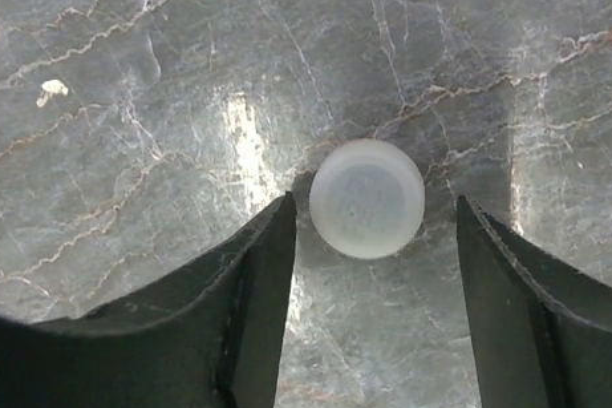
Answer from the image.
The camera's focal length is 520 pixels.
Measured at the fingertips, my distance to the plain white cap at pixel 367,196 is 0.006m.
